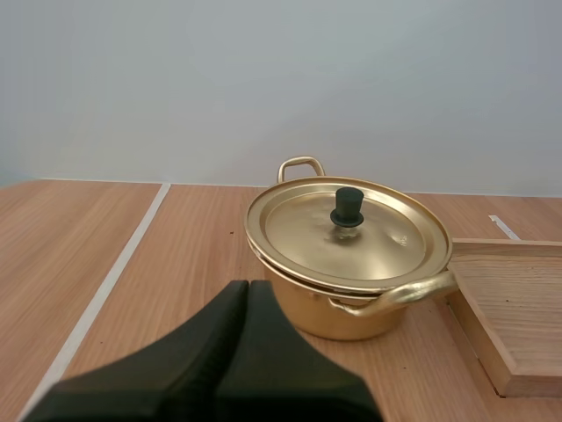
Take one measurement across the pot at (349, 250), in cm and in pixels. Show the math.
Real size: about 18.8 cm
Opposite edges: (296, 157), (397, 324)
Apparent size = sqrt((397 - 296)^2 + (324 - 157)^2) = 195 px
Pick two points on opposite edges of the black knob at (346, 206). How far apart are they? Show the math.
Real size: about 3.2 cm
Opposite edges: (346, 187), (346, 227)
Apparent size = 227 - 187 = 40 px
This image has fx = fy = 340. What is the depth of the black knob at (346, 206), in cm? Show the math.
Depth = focal length * real size / apparent size = 340 * 3.2 / 40 = 27.2 cm
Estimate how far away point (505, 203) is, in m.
0.490
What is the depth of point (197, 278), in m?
0.330
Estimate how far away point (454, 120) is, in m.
0.450
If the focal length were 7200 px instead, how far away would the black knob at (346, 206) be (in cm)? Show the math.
Depth = focal length * real size / apparent size = 7200 * 3.2 / 40 = 576.0 cm
